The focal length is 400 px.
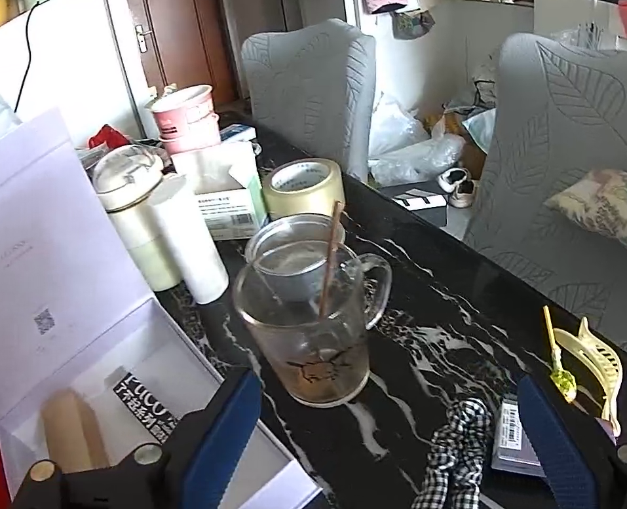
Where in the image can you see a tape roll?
(301,187)

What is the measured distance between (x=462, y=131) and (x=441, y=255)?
1572 mm

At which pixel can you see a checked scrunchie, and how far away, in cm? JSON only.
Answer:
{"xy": [452, 462], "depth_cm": 22.3}

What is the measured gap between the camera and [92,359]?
0.333 meters

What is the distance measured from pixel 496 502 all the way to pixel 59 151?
530mm

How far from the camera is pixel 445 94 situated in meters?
2.170

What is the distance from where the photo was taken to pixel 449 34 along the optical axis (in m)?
1.939

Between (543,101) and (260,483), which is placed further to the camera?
(543,101)

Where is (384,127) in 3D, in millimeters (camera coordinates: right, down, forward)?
(349, -656, 1976)

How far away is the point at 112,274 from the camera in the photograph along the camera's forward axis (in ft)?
1.168

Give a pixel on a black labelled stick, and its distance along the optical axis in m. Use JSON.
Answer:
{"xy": [145, 403], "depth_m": 0.310}

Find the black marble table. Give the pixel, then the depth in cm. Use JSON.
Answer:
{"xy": [434, 363], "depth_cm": 31.2}

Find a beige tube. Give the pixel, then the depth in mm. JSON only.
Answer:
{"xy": [73, 430], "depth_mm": 277}

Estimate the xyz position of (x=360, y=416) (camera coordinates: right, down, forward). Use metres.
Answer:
(0.033, 0.124, 0.290)

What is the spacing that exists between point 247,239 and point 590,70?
50.0cm

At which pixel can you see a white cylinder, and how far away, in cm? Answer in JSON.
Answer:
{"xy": [197, 247], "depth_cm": 39.7}

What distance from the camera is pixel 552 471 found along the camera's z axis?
7.2 centimetres

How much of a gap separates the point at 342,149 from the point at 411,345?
38.3cm

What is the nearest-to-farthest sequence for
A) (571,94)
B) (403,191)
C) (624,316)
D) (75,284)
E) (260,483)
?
1. (260,483)
2. (75,284)
3. (624,316)
4. (571,94)
5. (403,191)

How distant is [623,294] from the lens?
1.231 feet

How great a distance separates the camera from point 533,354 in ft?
0.958

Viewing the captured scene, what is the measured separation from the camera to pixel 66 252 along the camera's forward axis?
1.148ft

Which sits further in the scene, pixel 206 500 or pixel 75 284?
pixel 75 284
